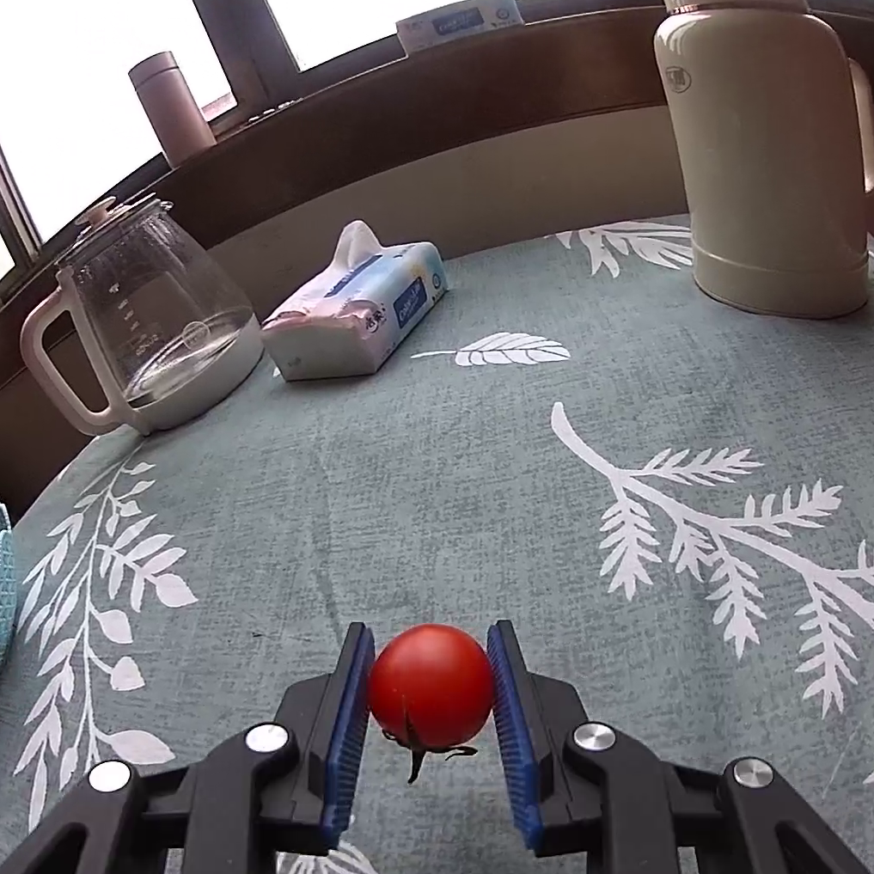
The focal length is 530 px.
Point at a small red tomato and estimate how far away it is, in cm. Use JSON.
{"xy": [432, 678], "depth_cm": 10.2}
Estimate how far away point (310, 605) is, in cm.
20.6
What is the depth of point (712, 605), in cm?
14.3
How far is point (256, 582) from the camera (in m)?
0.226
